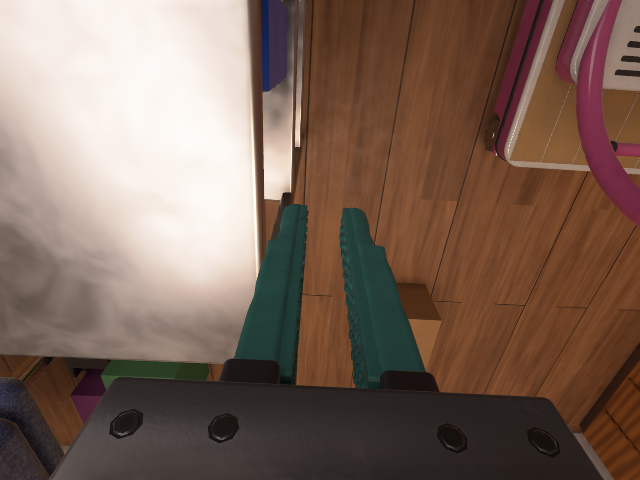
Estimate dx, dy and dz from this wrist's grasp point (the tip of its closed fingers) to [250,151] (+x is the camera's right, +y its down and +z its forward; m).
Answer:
(-0.045, -0.046, 0.040)

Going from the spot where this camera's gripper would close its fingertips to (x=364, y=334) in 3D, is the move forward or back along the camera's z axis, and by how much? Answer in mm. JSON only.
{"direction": "back", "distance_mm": 79}

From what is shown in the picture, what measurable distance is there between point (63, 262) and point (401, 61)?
1022 mm

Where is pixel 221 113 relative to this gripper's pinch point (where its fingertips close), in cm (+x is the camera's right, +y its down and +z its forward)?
(-6.0, -6.5, 2.9)

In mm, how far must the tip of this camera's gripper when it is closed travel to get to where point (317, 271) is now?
1205

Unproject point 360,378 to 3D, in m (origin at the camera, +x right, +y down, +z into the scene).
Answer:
(0.010, 0.035, 0.085)

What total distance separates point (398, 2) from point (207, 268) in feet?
3.286

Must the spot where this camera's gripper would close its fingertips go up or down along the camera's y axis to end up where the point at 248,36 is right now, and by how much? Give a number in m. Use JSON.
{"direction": "up", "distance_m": 0.099}

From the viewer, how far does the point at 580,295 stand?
4.698ft

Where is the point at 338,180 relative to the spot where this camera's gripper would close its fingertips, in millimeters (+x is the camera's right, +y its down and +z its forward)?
(63, -199, 1007)

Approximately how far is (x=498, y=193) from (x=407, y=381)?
1.303 metres

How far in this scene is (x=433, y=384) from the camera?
0.243ft

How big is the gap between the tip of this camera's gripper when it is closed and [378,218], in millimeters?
1104

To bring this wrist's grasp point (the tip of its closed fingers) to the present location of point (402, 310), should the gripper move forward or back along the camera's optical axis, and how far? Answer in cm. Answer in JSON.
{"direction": "back", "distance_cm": 7.0}

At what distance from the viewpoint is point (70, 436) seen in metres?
1.919

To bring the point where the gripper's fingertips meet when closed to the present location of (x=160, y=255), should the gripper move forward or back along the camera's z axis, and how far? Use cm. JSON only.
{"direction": "forward", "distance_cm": 7.7}

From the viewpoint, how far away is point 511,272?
1.372m

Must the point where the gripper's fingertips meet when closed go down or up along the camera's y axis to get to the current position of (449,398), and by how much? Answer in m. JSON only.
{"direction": "down", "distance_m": 0.038}

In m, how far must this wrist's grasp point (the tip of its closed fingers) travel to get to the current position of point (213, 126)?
0.094

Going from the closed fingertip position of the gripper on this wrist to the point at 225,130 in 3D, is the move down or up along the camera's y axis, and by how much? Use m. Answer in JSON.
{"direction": "up", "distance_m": 0.057}
